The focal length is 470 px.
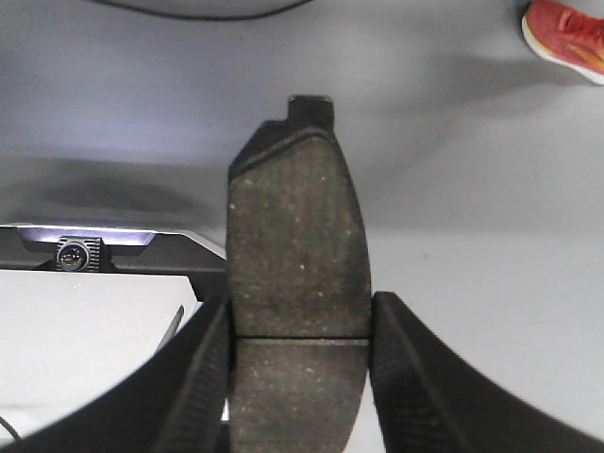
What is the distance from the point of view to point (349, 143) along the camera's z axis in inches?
40.97

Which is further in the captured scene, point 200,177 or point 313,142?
point 200,177

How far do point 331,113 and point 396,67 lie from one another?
3.276 feet

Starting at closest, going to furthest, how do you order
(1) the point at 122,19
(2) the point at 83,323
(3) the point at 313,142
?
(3) the point at 313,142
(2) the point at 83,323
(1) the point at 122,19

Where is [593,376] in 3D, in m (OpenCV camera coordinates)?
(0.654, 0.366, 1.057)

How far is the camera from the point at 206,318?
100mm

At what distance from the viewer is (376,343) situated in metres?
0.11

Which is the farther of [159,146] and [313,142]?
[159,146]

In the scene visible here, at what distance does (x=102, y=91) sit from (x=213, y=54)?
25.3 centimetres

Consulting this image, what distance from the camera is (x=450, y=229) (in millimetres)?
1066

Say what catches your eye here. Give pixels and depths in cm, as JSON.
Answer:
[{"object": "red shoe", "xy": [566, 38], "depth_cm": 98.6}]

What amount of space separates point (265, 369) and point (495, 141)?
1.08 meters

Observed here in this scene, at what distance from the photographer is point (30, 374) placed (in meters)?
0.77

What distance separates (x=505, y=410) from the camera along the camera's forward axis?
7.1 centimetres

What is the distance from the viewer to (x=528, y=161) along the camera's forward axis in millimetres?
1087

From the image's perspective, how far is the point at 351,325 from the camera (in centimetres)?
13.4

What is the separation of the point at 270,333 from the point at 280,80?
3.184 feet

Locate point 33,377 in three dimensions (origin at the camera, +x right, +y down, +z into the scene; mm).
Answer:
(-439, 270, 775)
